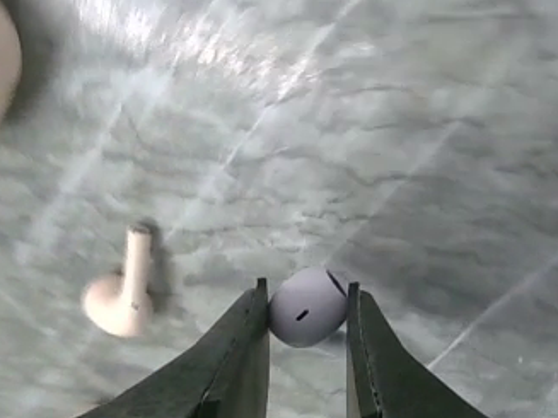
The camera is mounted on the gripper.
[request] Is distance camera to the spot at pixel (253, 38) smaller than 40 centimetres?
[reply] yes
[request] How far off is the spot at pixel (471, 227) from the spot at pixel (318, 347)?
[reply] 5.6 centimetres
[request] camera to the spot at pixel (81, 278) distance pls
[reply] 19.6 centimetres
[request] Give an estimate of the distance between the spot at pixel (81, 278) and the spot at pixel (302, 60).
[reply] 9.4 centimetres
[request] How far is the spot at pixel (253, 38) away from the spot at pixel (482, 246)?
[reply] 7.1 centimetres
[request] distance camera the spot at pixel (471, 227)
[reply] 15.5 centimetres
[request] What's nearer the camera in this picture, the spot at pixel (482, 246) or the spot at pixel (318, 347)?
[reply] the spot at pixel (482, 246)
